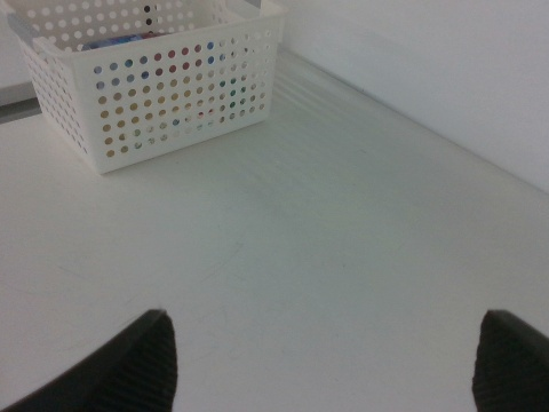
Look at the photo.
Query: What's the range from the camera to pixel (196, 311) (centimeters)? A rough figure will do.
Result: 44 centimetres
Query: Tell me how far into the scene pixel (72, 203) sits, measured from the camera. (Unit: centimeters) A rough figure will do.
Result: 54 centimetres
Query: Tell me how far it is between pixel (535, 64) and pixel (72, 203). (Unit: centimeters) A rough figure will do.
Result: 52 centimetres
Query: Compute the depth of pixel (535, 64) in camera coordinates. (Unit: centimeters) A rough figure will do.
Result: 56 centimetres
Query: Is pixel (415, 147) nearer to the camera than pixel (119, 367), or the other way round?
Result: Pixel (119, 367)
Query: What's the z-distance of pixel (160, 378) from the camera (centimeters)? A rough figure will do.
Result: 11 centimetres
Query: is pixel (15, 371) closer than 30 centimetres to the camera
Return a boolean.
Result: False
